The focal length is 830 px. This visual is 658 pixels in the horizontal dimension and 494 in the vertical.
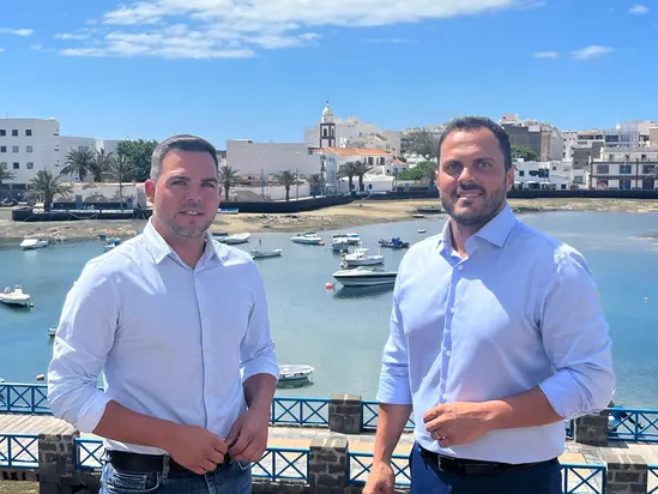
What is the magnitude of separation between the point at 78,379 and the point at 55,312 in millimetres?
38297

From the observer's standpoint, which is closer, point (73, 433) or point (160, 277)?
point (160, 277)

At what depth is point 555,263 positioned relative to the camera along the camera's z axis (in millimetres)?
2921

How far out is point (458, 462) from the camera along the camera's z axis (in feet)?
9.83

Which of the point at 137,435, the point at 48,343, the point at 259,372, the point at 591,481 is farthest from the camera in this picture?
the point at 48,343

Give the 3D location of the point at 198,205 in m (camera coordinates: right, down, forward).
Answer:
(-0.49, -0.15, 3.08)

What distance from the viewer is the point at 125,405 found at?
117 inches

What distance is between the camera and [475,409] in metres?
2.88

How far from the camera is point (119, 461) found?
2969mm

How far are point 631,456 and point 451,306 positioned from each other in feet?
25.7

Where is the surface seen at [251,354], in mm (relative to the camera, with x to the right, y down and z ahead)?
(-317, 436, 3356)

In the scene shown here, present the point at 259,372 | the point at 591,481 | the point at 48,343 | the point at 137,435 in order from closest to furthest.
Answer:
1. the point at 137,435
2. the point at 259,372
3. the point at 591,481
4. the point at 48,343

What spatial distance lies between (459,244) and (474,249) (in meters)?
0.14

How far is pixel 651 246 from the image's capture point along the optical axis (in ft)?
217

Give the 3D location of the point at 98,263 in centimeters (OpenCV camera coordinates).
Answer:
(-81, 6, 290)

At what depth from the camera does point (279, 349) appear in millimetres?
31470

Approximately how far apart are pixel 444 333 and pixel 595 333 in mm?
547

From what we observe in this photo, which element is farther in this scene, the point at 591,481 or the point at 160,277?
the point at 591,481

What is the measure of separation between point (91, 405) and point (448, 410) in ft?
4.07

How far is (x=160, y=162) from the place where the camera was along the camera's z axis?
3.16 meters

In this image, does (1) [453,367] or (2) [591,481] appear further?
(2) [591,481]

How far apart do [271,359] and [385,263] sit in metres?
51.7

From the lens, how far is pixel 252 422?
3112mm
